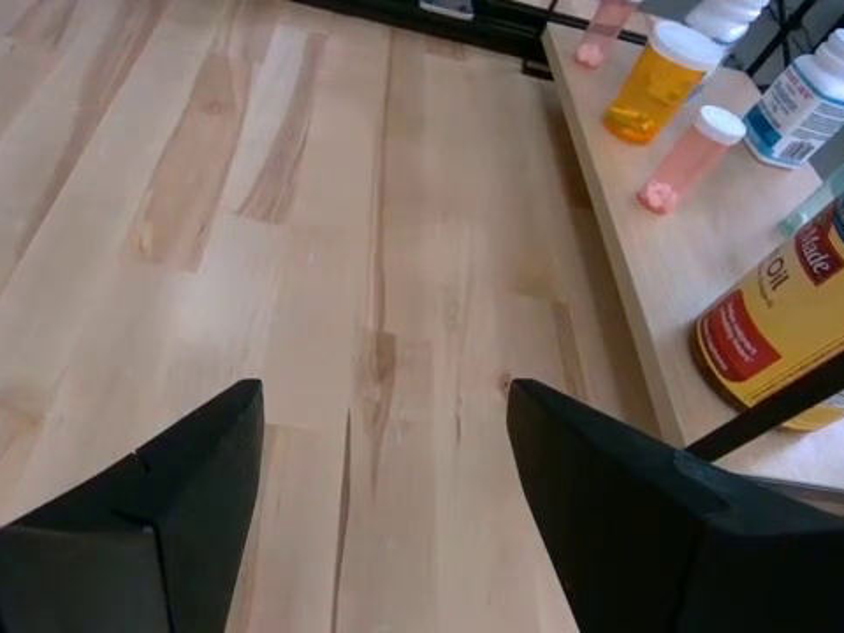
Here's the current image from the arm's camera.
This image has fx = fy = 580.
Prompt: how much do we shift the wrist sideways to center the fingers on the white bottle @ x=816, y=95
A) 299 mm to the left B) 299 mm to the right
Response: B)

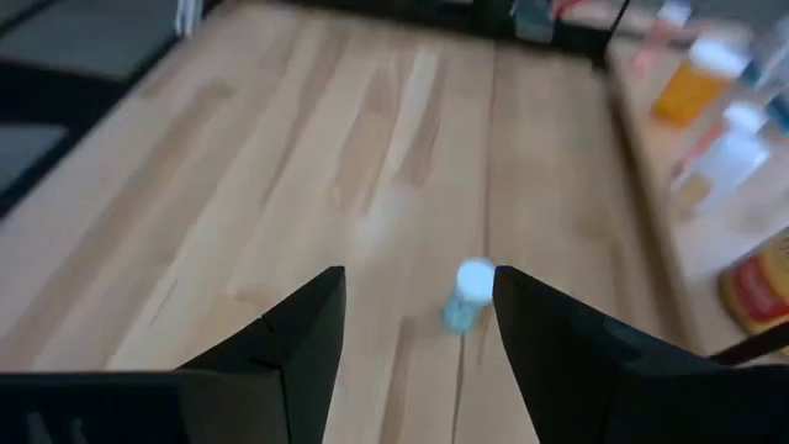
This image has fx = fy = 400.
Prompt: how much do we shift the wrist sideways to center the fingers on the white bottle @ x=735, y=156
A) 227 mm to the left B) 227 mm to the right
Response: B)

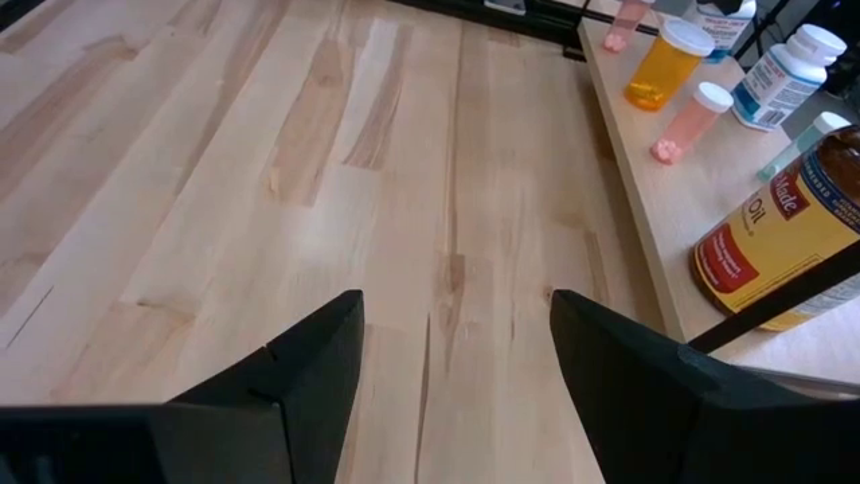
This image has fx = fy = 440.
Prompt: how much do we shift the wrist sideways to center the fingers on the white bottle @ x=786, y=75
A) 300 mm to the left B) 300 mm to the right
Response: B)

